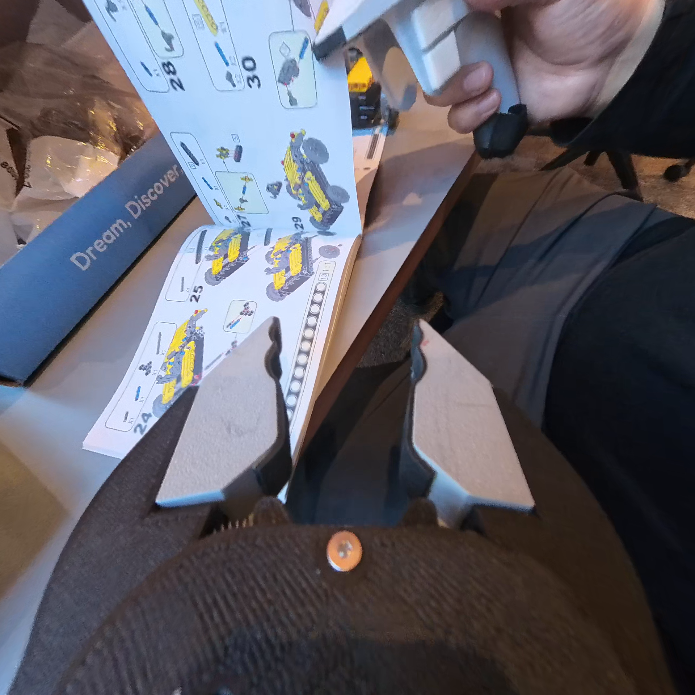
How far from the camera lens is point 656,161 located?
3.936 ft

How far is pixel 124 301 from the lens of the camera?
22.3cm

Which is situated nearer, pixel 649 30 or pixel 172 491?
pixel 172 491

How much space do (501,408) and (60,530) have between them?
0.215 m

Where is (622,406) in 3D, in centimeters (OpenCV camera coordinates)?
(16.2, 3.5, 17.2)

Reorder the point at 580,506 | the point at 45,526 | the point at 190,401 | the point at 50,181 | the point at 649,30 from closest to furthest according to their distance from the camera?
the point at 580,506, the point at 190,401, the point at 45,526, the point at 649,30, the point at 50,181

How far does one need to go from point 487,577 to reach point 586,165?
5.548ft

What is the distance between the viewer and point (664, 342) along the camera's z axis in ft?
0.528

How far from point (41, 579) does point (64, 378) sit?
0.114 metres

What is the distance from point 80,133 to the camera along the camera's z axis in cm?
22.2

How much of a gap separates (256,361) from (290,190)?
0.490ft

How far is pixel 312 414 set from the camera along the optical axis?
170 mm

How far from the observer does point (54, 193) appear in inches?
8.09

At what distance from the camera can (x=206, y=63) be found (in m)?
0.149

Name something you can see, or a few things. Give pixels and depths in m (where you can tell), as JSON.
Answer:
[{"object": "clear plastic bag", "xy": [67, 113]}, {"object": "long blue box", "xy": [75, 263], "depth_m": 0.201}, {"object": "pale table", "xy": [94, 376], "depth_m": 0.193}, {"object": "open instruction booklet", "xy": [240, 338]}]

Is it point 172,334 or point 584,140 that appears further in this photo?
point 584,140

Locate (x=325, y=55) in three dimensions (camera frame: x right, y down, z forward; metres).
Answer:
(-0.010, -0.139, 0.139)

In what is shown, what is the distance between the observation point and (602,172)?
1.182 m
